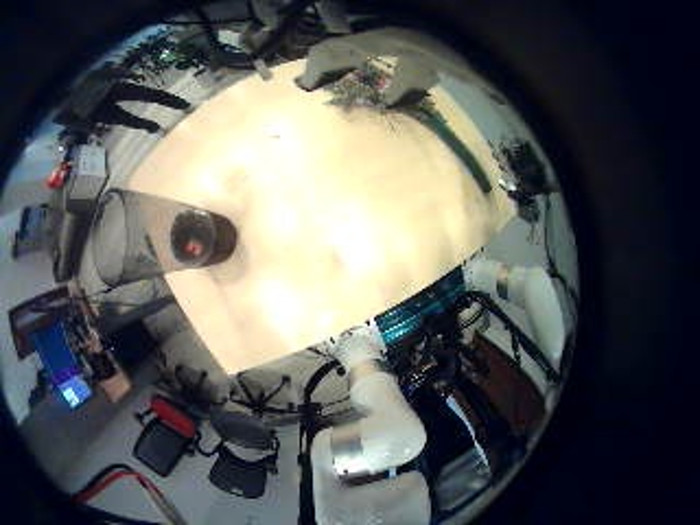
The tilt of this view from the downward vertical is 15°.
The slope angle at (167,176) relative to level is 0°.
